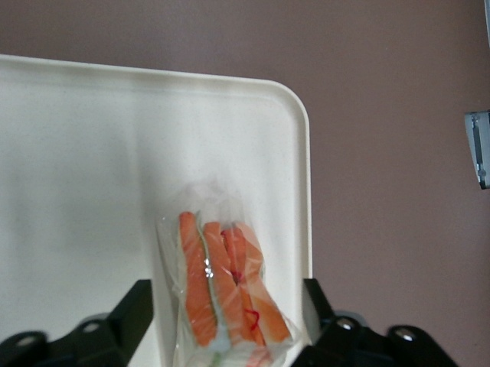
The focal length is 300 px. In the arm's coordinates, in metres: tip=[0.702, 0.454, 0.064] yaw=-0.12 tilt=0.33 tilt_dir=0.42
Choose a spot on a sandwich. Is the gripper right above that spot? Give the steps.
Sandwich: pixel (226, 295)
Spot straight below the gripper: (224, 278)
Gap right in the picture: about -0.001 m
Gap up in the picture: about -0.008 m
Picture right, in the arm's axes = (cos(yaw), sin(yaw)) = (cos(-0.12), sin(-0.12)) = (0.993, -0.120)
Picture up, in the arm's axes = (-sin(yaw), cos(yaw)) = (0.120, 0.993)
Move = gap right * picture right + gap up * picture up = -0.001 * (0.993, -0.120) + (-0.008) * (0.120, 0.993) = (-0.002, -0.008) m
Goal = tip + move = (0.702, 0.454) + (-0.002, -0.008) = (0.700, 0.446) m
Length of the move = sqrt((-0.002)^2 + (-0.008)^2) = 0.008 m
Lined up (within 0.02 m)? 0.008 < 0.02, so yes
